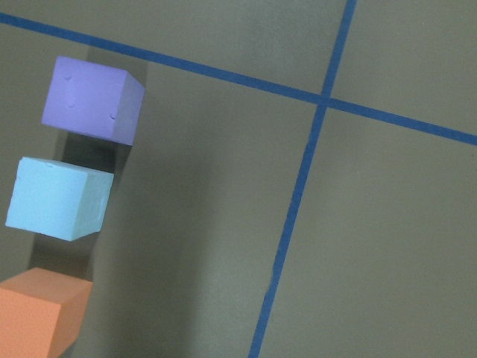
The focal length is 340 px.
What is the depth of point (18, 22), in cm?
35.1
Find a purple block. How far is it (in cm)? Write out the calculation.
Position in the image: (95, 100)
Opposite edges: (49, 90), (139, 110)
Span in the image = √((139 − 49)² + (110 − 90)²) = 92 px
True span ≈ 8.0 cm
Depth = focal length × true span ÷ span in the image = 340 × 8.0 ÷ 92 = 29.6 cm
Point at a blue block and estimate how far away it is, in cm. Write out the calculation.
Position in the image: (58, 201)
Opposite edges: (13, 189), (104, 210)
Span in the image = √((104 − 13)² + (210 − 189)²) = 93 px
True span ≈ 8.2 cm
Depth = focal length × true span ÷ span in the image = 340 × 8.2 ÷ 93 = 30.0 cm
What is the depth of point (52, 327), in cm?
28.9
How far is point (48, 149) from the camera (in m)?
0.351
